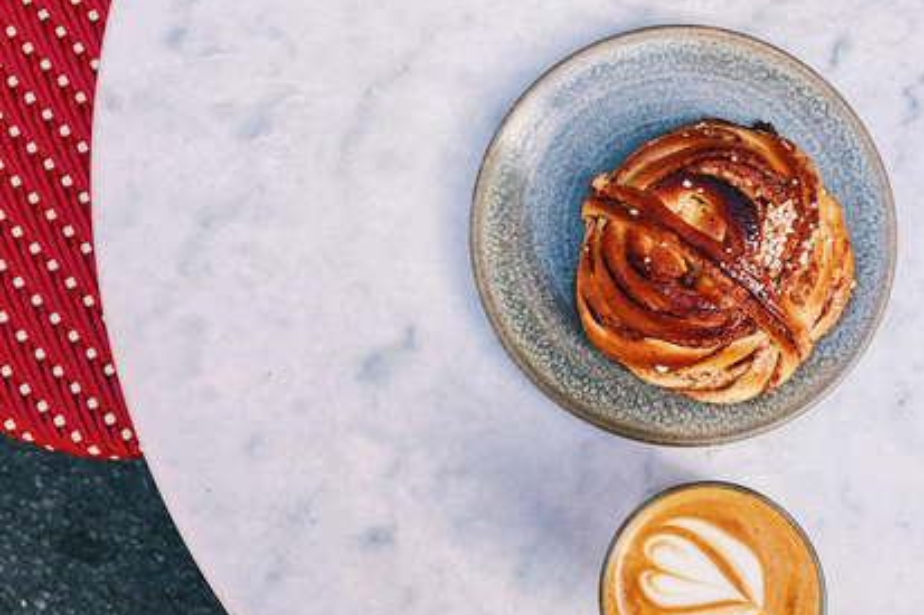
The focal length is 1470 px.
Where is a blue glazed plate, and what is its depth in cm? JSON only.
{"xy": [596, 144], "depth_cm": 59.3}
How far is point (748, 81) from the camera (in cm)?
59.3
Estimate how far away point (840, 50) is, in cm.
62.1
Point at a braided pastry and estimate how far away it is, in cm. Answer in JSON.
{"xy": [712, 260], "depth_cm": 53.5}
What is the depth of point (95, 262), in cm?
62.4
